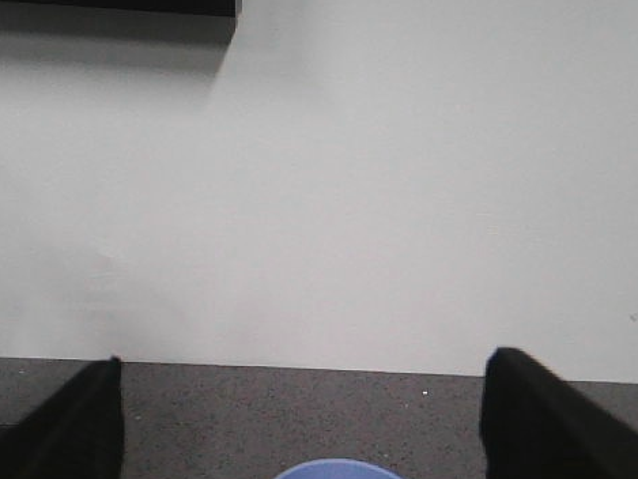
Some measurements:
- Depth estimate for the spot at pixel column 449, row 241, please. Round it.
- 56 centimeters.
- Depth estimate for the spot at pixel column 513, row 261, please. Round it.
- 56 centimeters.
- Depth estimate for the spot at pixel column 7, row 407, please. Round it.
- 52 centimeters.
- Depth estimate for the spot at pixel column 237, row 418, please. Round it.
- 53 centimeters.
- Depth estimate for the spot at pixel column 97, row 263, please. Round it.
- 55 centimeters.
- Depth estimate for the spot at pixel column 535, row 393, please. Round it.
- 10 centimeters.
